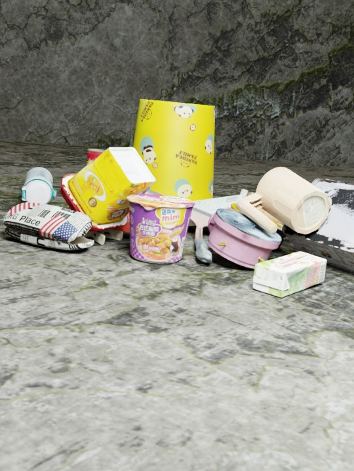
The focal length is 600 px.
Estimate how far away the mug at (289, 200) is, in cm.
101.0
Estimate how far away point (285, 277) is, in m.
0.863
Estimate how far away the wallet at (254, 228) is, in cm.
111.8
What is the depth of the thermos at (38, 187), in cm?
138.4
